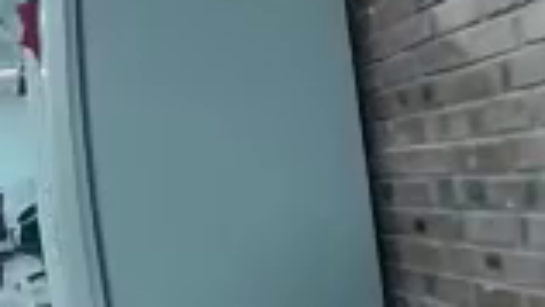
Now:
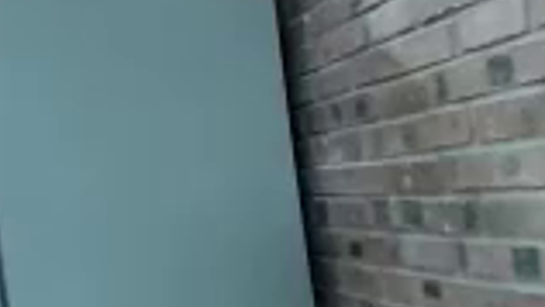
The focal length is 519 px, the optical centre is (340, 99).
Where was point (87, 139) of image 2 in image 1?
[178, 124]
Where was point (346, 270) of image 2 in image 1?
[411, 246]
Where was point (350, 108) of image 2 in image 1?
[416, 95]
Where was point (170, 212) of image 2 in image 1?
[252, 190]
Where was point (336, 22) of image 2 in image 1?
[403, 15]
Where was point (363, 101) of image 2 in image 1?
[430, 88]
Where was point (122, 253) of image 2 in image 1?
[209, 228]
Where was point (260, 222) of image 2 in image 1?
[332, 201]
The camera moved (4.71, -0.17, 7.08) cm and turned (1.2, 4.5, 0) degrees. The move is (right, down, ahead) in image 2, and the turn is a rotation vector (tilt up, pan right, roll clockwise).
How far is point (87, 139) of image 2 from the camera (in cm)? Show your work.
In image 1: (178, 124)
Lens distortion: too large to triangulate
Depth by eye ≈ 71.5 cm
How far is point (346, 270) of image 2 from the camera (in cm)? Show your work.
In image 1: (411, 246)
Lens distortion: small
With the camera's turn undone = (411, 246) rotated by (-1.2, -4.5, 0) degrees = (370, 257)
Shift in x = 370 - 346 = 24 px
Pixels from centre = 370 - 340 = 30 px
Depth = (focal length * move right - pixels from centre * move ahead) / shift = (519 * 4.71 - 30 * 7.08) / 24 = (2444.49 - 212.4) / 24 = 2232.09 / 24 = 93.0 cm
